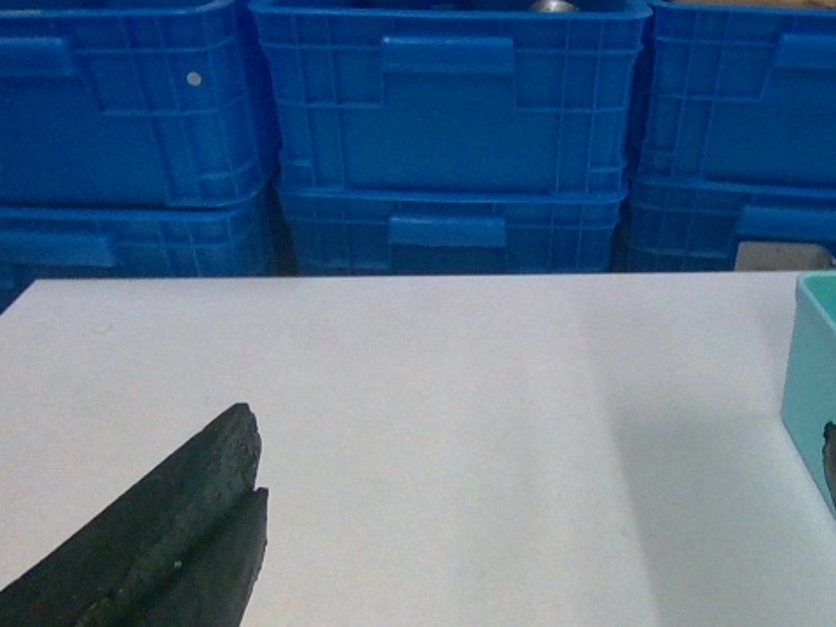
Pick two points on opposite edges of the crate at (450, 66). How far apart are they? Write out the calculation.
True size ≈ 29.1 cm
Opposite edges: (270, 65), (632, 69)
Apparent size = sqrt((632 - 270)^2 + (69 - 65)^2) = 362 px
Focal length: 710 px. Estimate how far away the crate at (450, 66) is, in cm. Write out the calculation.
Depth = focal length * true size / apparent size = 710 * 29.1 / 362 = 57.1 cm
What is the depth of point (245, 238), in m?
0.606
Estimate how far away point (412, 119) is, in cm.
58.7
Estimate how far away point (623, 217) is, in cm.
70.0
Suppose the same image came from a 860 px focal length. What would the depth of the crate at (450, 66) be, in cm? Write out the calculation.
Depth = focal length * true size / apparent size = 860 * 29.1 / 362 = 69.1 cm
